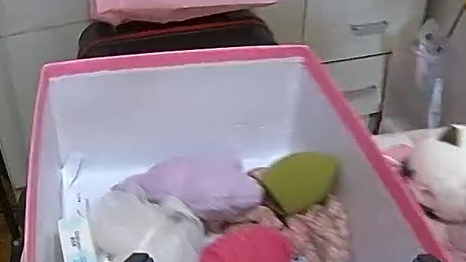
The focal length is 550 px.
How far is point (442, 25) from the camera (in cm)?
128.4
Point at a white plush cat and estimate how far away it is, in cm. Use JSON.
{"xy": [456, 168], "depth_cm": 40.7}
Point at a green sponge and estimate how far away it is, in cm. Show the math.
Position in the image: (299, 180)
Opposite edges: (267, 199), (338, 160)
Size in pixels = √((338 - 267)² + (199 - 160)²) = 81 px
Physical size ≈ 5.7 cm
Distance from the camera = focal length × physical size / size in pixels = 550 × 5.7 / 81 = 38.7 cm
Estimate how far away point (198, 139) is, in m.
0.44
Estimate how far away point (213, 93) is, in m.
0.42
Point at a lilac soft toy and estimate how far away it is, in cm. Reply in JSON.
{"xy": [198, 182], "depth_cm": 35.9}
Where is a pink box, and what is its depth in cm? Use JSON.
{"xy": [349, 116], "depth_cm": 35.9}
